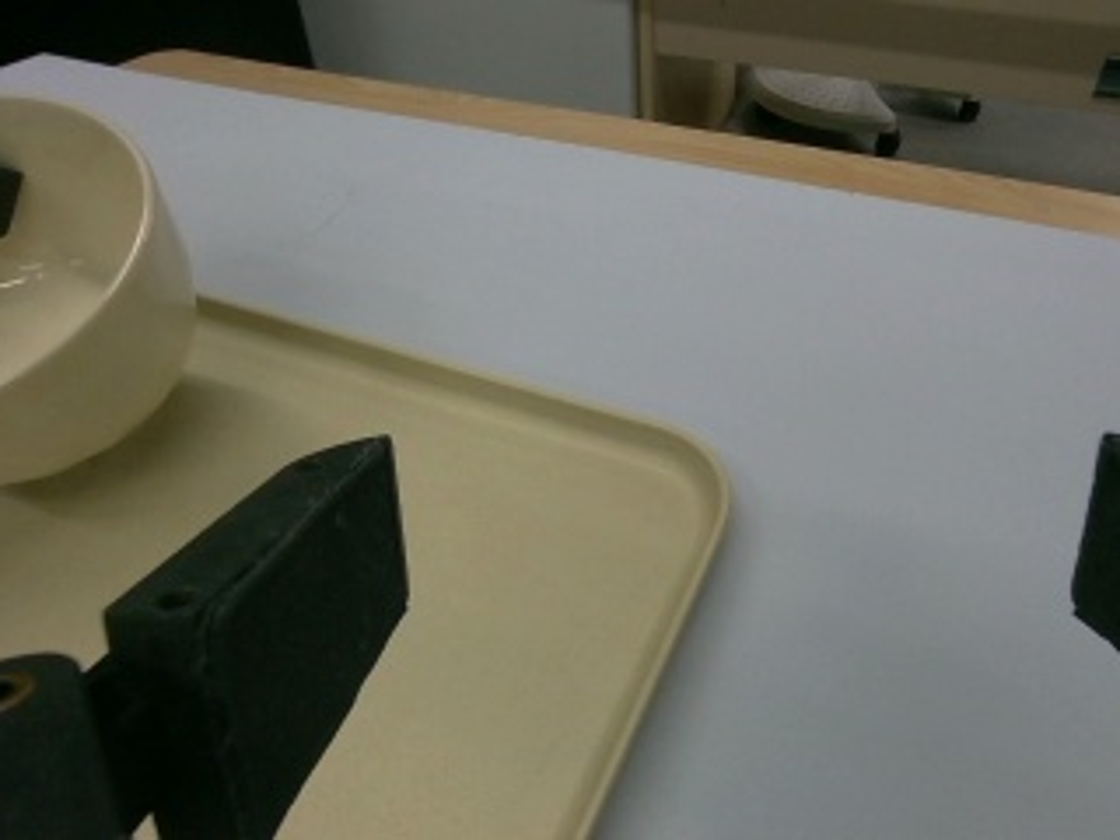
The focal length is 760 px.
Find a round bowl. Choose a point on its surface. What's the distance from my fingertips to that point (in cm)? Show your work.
Where the fingertips would meet: at (730, 463), depth ≈ 11.2 cm
Round bowl: at (61, 299), depth ≈ 27.4 cm
Forward = object depth − fingertip depth = 27.4 − 11.2 = 16.2 cm
Right of the fingertips ≈ -23.0 cm
Down from the fingertips ≈ -5.0 cm
Total distance = √(forward² + right² + down²) = √(16.2² + (-23.0)² + (-5.0)²) = 28.6 cm
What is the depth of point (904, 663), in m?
0.206
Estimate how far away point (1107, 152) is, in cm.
180.0
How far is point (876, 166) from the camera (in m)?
0.472
